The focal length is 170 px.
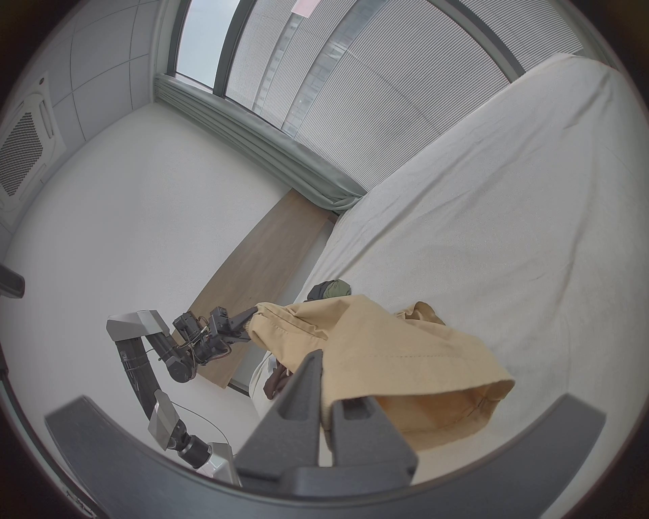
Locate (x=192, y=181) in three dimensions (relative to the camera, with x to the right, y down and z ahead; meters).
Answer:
(-0.972, -0.581, 1.037)

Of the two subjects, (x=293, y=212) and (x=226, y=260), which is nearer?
(x=226, y=260)

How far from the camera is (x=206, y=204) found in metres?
1.045

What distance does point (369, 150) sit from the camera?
3.570 feet

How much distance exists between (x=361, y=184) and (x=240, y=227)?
959 mm

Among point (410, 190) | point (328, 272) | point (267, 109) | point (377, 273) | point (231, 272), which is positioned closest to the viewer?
point (377, 273)

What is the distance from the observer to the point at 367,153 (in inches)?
43.68

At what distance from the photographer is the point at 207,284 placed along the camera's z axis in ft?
2.899

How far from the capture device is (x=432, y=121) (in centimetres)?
77.7

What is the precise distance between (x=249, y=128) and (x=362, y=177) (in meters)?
0.958

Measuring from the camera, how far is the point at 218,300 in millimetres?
880

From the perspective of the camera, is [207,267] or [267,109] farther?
[267,109]

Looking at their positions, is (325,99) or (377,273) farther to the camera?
(325,99)

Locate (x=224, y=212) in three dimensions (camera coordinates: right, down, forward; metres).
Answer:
(-0.691, -0.332, 1.090)

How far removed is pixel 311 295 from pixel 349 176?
1.004 metres

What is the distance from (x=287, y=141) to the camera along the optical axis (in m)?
1.131

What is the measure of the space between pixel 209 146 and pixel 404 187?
1.580 meters

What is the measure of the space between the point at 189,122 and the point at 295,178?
1.314 m

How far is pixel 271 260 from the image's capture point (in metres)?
1.107

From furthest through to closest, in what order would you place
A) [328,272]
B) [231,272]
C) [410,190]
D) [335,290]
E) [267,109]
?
[267,109], [231,272], [328,272], [410,190], [335,290]

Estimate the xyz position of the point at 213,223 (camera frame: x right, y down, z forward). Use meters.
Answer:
(-0.737, -0.244, 1.031)

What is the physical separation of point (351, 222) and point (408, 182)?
445 millimetres

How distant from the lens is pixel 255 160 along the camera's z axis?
1.306 meters
